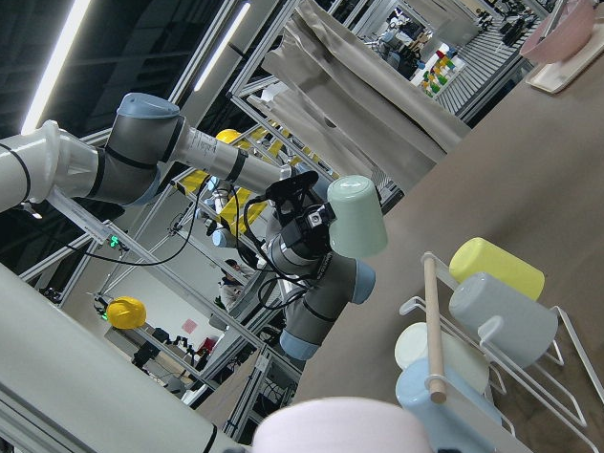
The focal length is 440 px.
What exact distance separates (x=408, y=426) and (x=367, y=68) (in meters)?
2.005

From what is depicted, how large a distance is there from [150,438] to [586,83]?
1114mm

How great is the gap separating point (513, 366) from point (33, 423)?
2.444ft

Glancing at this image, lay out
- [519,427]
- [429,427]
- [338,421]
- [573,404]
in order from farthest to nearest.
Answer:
1. [519,427]
2. [573,404]
3. [429,427]
4. [338,421]

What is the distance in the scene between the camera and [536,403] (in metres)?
0.498

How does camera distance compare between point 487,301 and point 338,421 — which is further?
point 487,301

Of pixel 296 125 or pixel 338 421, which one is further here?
pixel 296 125

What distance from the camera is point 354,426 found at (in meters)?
0.138

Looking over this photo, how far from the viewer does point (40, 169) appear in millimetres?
836

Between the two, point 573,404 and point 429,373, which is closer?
point 429,373

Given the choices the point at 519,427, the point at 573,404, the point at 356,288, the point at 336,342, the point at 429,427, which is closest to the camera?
the point at 429,427

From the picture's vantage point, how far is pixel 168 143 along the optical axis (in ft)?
3.091

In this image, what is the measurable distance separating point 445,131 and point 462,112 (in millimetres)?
156

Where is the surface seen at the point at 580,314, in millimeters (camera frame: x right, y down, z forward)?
(337, 107, 533)

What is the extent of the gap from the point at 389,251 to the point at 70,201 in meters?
0.872

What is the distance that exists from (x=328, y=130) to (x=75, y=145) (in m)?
1.953

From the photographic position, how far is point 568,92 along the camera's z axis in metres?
1.036

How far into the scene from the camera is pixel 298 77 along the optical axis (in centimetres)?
214.5

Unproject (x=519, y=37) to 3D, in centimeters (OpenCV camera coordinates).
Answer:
(99.3, -86.3, 200.8)

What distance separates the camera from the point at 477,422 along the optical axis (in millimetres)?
372

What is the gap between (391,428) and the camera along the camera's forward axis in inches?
5.61

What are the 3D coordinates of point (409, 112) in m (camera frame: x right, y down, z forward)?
(0.489, -0.520, 2.006)

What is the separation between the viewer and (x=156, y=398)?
670 mm
